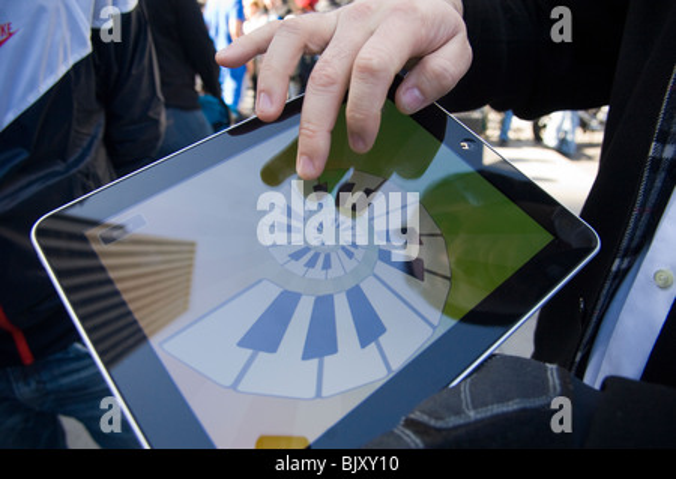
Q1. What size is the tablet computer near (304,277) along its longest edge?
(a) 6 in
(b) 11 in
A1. (b)

